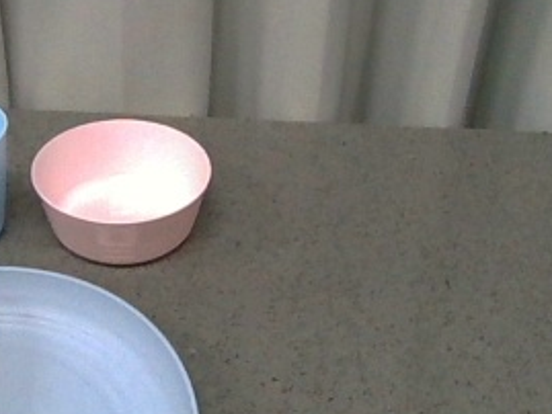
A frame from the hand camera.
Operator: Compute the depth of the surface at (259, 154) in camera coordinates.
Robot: Along the camera's viewing axis, the surface at (259, 154) is 64.9cm out.
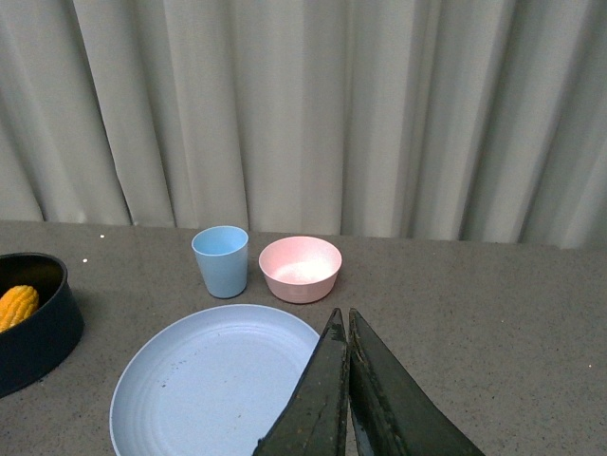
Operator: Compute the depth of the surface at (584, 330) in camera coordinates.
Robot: Along the camera's viewing axis, the surface at (584, 330) is 48.1cm out.
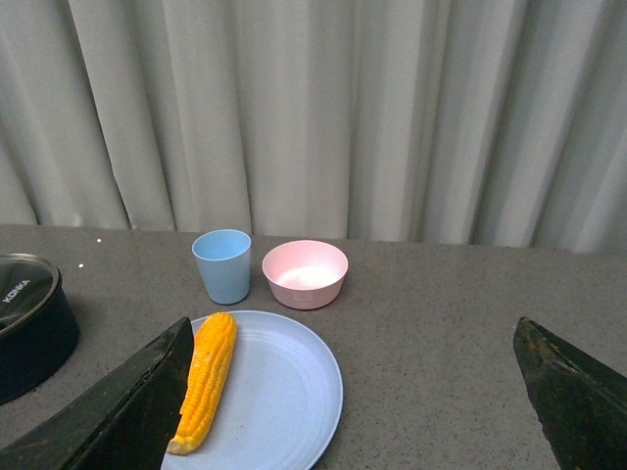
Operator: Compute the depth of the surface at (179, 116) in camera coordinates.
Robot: Along the camera's viewing axis, the surface at (179, 116) is 58.9cm out.
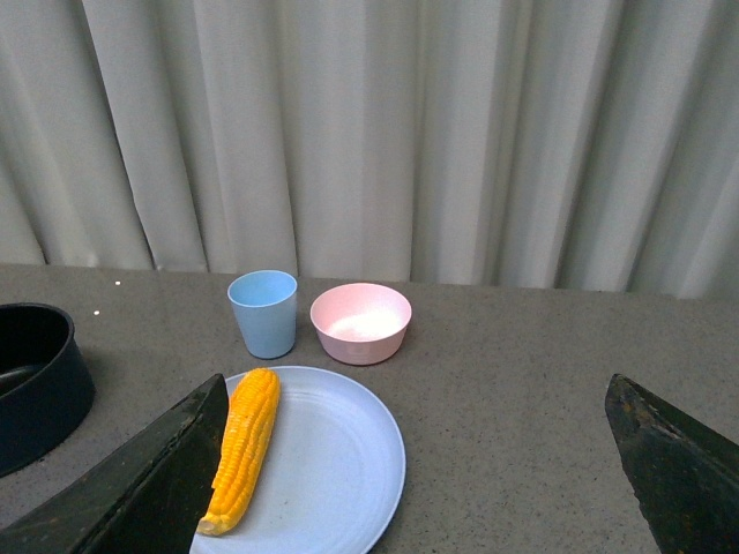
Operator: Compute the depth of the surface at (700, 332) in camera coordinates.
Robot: Along the camera's viewing axis, the surface at (700, 332) is 57.8cm out.
